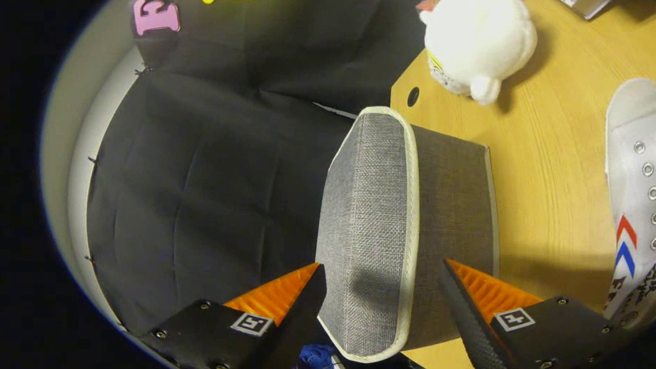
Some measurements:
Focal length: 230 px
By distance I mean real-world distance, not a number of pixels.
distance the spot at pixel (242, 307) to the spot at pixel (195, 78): 130.0 centimeters
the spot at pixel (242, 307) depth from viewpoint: 9.5 centimeters
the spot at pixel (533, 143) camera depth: 18.0 centimeters
